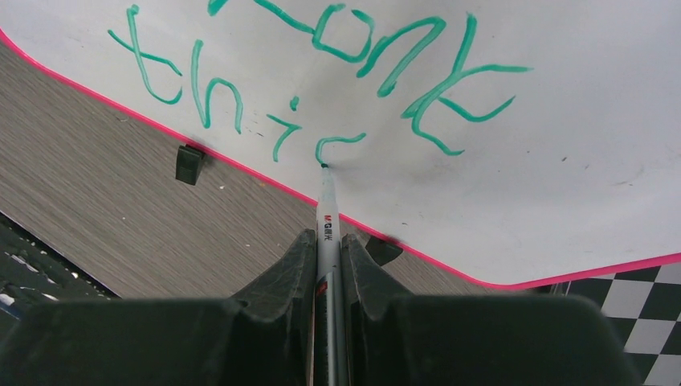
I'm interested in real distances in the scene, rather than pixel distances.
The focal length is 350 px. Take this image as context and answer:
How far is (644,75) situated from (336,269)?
10.8 cm

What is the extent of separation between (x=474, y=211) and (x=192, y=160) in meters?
0.164

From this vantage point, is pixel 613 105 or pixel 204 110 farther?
pixel 204 110

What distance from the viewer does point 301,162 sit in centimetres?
19.5

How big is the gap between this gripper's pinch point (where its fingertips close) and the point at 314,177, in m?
0.062

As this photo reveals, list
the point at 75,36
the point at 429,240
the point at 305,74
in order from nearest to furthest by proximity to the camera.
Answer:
the point at 305,74
the point at 75,36
the point at 429,240

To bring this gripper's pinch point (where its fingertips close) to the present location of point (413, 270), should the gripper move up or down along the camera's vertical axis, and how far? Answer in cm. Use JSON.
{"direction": "down", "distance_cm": 4.2}

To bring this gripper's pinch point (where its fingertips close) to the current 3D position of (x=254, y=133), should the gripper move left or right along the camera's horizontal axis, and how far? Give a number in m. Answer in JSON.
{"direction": "left", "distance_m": 0.040}

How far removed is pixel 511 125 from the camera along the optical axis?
12.6 cm

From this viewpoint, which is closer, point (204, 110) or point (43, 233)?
point (204, 110)

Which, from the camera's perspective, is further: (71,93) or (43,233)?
(43,233)

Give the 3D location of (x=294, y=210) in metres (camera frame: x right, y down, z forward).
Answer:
(-0.032, 0.010, 0.264)

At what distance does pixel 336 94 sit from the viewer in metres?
0.143

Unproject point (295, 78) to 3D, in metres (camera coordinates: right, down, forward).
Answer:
(-0.016, -0.049, 0.143)

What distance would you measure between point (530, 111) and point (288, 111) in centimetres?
9.9

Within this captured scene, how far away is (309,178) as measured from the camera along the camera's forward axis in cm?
20.7

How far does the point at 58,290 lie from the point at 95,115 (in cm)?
14.5

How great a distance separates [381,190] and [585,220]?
9.6cm

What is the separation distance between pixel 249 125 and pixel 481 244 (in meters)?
0.147

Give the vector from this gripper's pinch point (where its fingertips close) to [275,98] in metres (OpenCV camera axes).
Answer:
(-0.025, -0.063, 0.008)

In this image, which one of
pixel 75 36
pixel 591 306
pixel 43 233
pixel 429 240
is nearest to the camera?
pixel 591 306

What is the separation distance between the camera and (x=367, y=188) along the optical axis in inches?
7.64

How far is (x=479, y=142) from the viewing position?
0.138 meters

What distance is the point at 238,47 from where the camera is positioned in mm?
139

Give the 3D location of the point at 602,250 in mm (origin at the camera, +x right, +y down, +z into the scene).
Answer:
(132, 26, 170)

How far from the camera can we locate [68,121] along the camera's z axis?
233mm

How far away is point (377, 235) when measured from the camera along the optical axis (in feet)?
0.786
